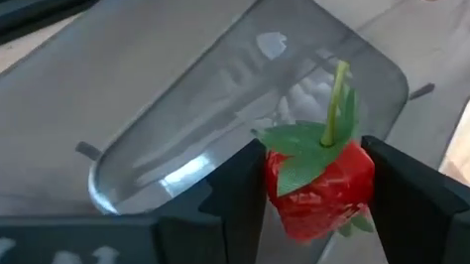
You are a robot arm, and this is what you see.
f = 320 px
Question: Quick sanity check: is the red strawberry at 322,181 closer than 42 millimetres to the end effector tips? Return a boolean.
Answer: True

